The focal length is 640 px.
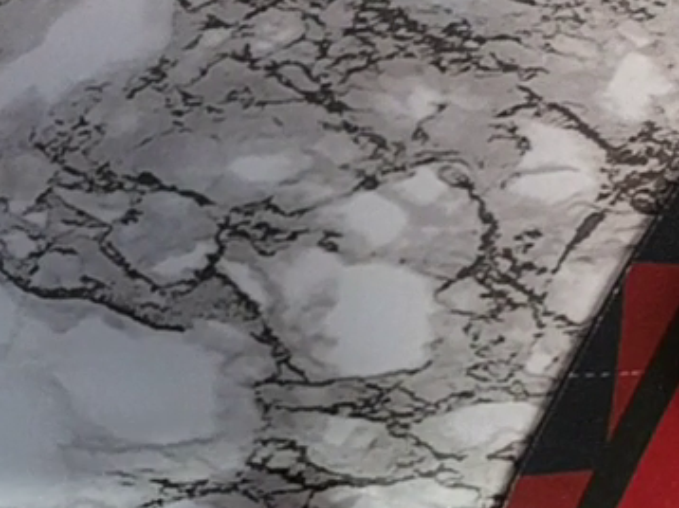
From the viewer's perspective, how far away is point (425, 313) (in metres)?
0.116

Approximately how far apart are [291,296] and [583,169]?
60 millimetres

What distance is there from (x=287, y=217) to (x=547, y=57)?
2.23 inches

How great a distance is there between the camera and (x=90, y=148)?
0.351 feet

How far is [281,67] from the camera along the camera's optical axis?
109 mm

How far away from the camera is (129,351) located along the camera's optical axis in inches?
4.39

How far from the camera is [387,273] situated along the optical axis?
11.4 centimetres

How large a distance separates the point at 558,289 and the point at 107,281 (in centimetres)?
8.4

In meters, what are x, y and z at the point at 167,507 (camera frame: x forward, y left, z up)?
(0.116, 0.034, -0.049)

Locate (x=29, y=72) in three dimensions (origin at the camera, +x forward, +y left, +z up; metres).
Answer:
(0.104, 0.055, 0.034)

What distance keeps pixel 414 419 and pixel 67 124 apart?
0.084 meters

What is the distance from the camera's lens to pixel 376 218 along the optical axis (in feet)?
0.371

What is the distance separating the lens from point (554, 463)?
11.9cm

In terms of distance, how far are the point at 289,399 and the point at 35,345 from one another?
0.049 meters

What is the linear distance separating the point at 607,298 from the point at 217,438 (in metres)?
0.080

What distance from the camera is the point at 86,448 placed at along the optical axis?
0.370ft

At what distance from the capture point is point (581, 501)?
0.396 feet

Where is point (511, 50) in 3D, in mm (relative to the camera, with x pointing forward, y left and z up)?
(112, -31, 38)
